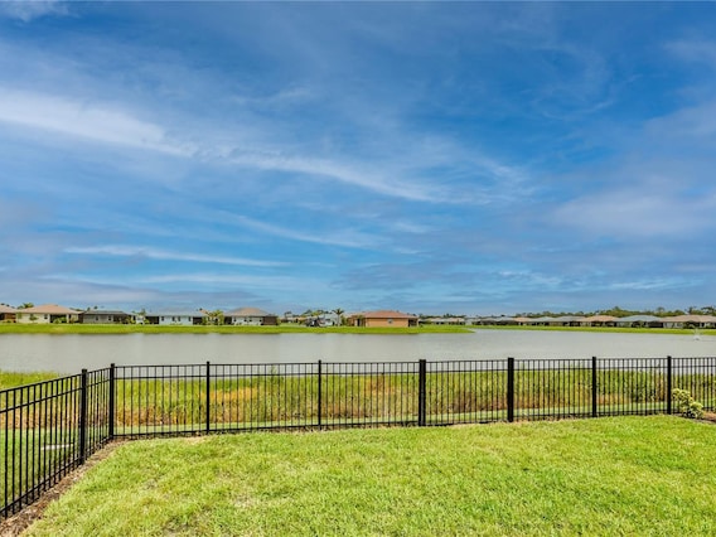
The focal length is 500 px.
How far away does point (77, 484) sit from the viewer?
21.3 ft

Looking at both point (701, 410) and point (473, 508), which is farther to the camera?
point (701, 410)

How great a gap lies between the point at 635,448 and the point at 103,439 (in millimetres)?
9005

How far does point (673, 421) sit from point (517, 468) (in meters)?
5.60

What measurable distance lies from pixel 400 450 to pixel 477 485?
1.89 m

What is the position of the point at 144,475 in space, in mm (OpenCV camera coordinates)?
(-2865, 2786, 6782)

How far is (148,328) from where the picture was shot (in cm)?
7935

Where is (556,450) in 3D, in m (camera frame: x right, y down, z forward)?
(3.14, 2.88, 7.96)

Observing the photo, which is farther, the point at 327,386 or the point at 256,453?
the point at 327,386

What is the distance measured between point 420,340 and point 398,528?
50227 mm

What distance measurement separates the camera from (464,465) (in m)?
7.08

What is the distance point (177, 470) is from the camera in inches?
272

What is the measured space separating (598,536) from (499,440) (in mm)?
3775

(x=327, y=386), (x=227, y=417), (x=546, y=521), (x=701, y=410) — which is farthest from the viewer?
(x=327, y=386)

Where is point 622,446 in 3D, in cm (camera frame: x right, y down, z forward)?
(433, 293, 826)

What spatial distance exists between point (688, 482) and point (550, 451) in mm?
1871

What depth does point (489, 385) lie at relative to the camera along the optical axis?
18988 millimetres

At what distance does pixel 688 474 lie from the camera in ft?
22.6

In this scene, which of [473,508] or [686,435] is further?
[686,435]

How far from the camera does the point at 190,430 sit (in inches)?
386

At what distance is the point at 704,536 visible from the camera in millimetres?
4961

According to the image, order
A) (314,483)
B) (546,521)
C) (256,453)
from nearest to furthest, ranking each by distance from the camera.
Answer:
(546,521), (314,483), (256,453)

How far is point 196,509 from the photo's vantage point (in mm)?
5534
